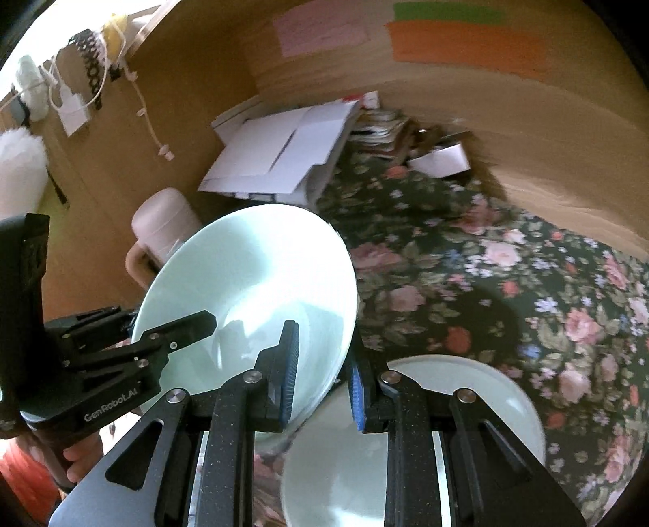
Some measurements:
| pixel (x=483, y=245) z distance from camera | 0.256 meters |
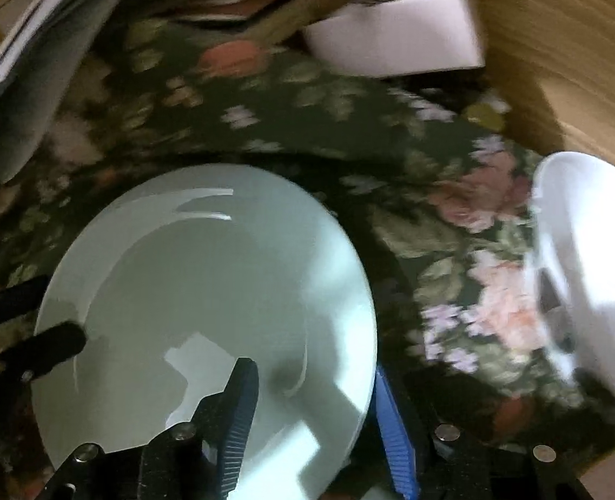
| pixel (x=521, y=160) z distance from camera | 0.126 meters |
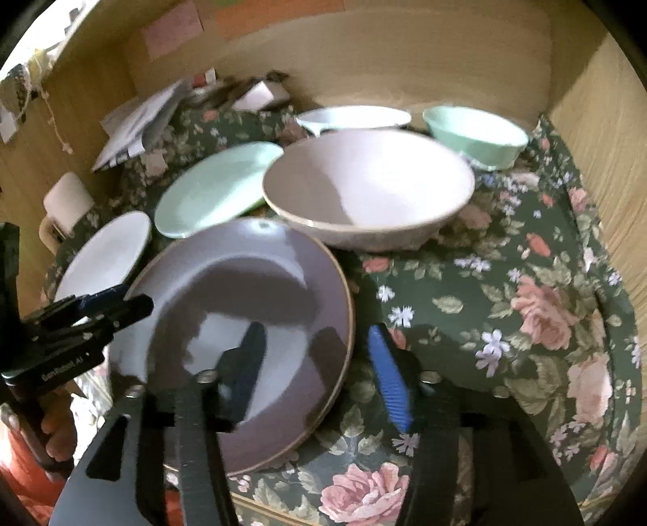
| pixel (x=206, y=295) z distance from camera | 0.186 meters |
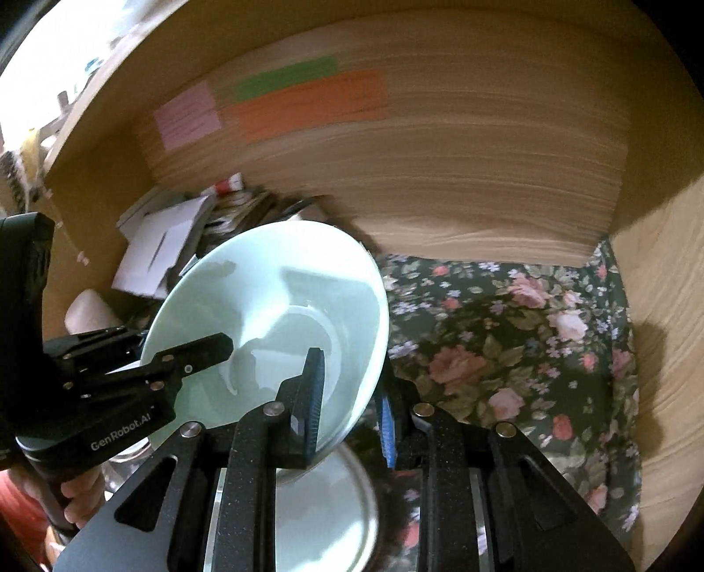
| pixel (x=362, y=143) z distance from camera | 0.298 meters |
